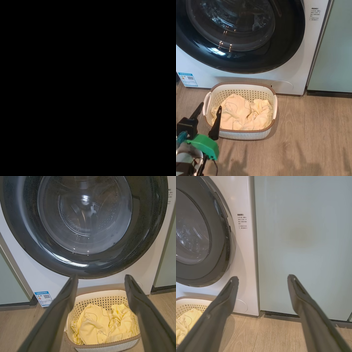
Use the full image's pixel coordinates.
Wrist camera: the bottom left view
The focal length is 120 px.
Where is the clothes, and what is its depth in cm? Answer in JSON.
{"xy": [102, 325], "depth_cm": 47.3}
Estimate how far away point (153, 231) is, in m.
0.385
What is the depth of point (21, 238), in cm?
37.1
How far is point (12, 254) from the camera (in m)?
0.439
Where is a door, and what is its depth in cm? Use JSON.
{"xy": [19, 237], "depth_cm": 36.6}
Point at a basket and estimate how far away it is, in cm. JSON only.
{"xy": [105, 344], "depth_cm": 36.6}
